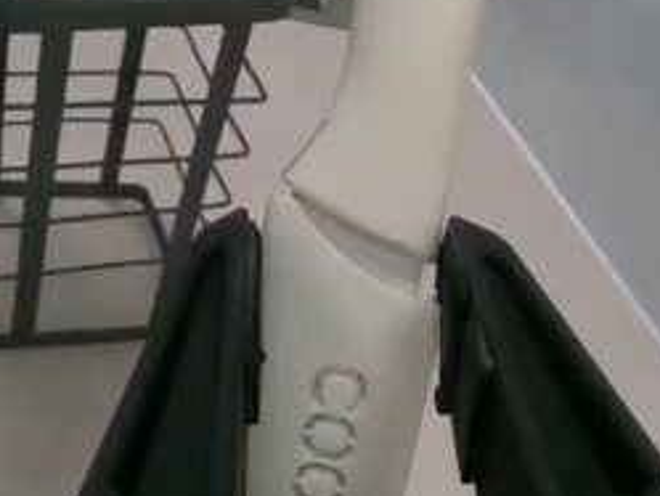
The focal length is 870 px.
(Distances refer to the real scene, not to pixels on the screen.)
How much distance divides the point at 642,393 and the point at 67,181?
1.212 feet

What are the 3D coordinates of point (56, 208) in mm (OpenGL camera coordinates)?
(-160, 23, -498)

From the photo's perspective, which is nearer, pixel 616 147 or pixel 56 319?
pixel 56 319

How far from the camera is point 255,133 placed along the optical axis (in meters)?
0.608

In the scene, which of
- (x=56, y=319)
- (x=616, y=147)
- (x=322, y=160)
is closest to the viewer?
(x=322, y=160)

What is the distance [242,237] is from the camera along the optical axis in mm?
117

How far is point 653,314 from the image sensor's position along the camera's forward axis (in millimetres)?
592

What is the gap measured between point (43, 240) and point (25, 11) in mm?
111

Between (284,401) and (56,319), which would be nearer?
(284,401)

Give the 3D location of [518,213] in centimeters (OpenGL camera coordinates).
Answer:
(13.1, 2.4, -62.0)

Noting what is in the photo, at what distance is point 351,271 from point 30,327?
0.328 meters

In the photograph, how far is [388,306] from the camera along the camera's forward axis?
0.379 feet

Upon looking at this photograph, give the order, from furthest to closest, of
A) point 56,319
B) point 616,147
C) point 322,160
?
point 616,147, point 56,319, point 322,160

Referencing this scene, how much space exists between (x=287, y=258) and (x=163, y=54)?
55.0cm

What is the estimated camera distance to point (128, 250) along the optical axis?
49.2cm

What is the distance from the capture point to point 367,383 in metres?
0.118

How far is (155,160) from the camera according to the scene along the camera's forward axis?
1.824 feet

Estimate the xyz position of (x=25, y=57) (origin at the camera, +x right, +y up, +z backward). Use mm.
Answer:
(-198, 124, -555)

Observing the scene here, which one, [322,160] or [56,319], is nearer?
[322,160]

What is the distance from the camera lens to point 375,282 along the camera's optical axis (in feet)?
0.376

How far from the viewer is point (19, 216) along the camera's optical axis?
47.7 centimetres

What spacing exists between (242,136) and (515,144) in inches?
8.82

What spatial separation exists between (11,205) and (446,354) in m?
0.413
